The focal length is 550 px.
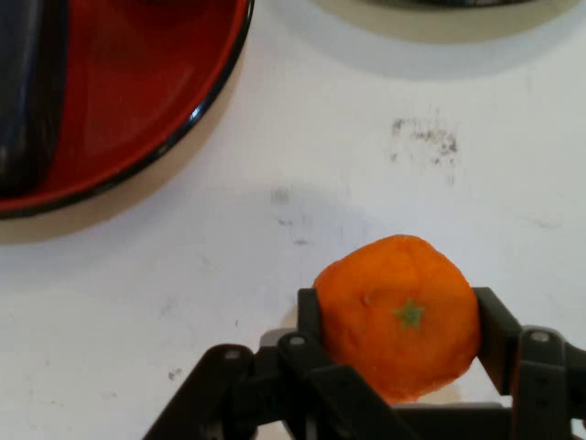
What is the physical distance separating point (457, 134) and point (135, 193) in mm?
168

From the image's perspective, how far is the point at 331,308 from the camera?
0.17 meters

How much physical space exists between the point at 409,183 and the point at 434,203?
1.6 centimetres

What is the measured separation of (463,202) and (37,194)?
19.9cm

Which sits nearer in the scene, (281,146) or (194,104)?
(194,104)

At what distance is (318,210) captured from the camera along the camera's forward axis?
0.28 metres

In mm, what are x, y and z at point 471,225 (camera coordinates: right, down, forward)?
(88, 3, 275)

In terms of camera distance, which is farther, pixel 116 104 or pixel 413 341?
pixel 116 104

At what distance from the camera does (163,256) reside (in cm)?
27.5

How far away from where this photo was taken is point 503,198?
27.8 centimetres

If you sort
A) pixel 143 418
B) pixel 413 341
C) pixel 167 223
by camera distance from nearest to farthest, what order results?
pixel 413 341
pixel 143 418
pixel 167 223

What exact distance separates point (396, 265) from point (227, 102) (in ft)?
0.52

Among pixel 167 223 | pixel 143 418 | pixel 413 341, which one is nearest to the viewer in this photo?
pixel 413 341

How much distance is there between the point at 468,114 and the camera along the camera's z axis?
0.947 feet

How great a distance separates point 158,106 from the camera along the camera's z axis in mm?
290

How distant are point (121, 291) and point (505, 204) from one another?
194 mm

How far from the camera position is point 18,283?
27.3 cm

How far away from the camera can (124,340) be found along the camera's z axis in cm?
26.5

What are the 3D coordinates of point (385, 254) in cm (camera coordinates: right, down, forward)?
(3.0, 1.1, 17.8)

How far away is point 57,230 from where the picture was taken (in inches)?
10.99

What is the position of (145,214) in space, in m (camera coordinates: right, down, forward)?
(-0.075, -0.003, 0.280)

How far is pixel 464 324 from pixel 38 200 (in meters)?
0.18

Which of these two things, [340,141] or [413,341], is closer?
[413,341]
